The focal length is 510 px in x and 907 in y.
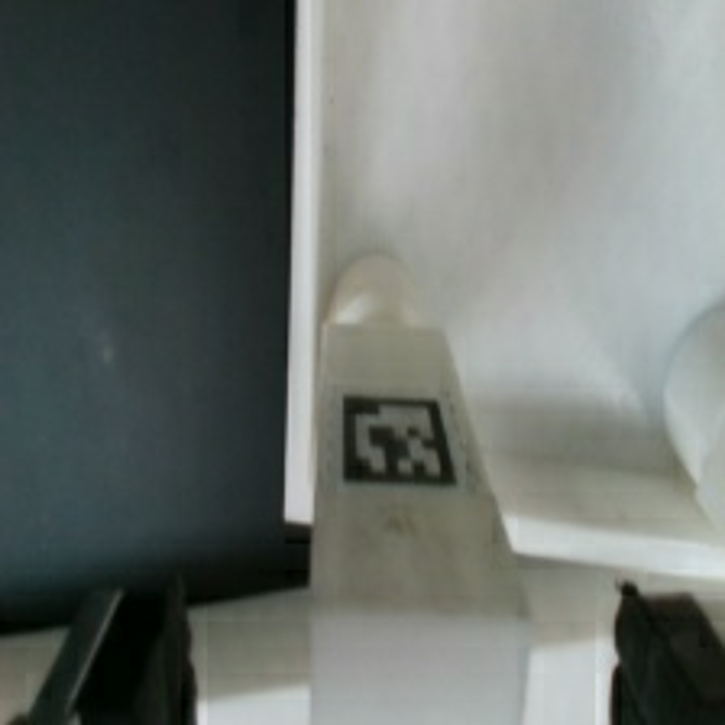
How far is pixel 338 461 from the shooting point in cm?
9.2

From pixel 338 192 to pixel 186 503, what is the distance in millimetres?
85

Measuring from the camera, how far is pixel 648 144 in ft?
0.525

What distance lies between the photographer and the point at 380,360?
11.8 centimetres

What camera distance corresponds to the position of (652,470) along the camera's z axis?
18.1 cm

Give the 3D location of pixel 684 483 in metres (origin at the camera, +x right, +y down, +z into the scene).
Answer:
(0.109, 0.025, 0.177)

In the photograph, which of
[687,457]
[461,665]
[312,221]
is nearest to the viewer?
[461,665]

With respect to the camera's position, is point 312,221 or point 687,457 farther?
point 687,457

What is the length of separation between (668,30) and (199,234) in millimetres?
149

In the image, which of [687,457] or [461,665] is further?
[687,457]

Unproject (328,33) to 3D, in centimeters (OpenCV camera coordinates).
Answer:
(-1.2, -5.4, 15.2)

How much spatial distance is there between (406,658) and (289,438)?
8.6 centimetres

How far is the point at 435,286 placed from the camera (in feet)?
0.550

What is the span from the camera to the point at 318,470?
3.54 inches

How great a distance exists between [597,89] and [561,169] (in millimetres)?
16

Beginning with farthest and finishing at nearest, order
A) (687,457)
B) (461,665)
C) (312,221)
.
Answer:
1. (687,457)
2. (312,221)
3. (461,665)

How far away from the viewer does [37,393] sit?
17.6 cm

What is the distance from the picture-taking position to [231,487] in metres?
0.184

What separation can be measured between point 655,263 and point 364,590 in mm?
139

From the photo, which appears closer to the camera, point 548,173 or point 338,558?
point 338,558

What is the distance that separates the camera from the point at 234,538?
188 millimetres

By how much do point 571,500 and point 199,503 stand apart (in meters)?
0.127

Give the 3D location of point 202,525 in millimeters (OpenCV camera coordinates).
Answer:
(-60, 35, 187)
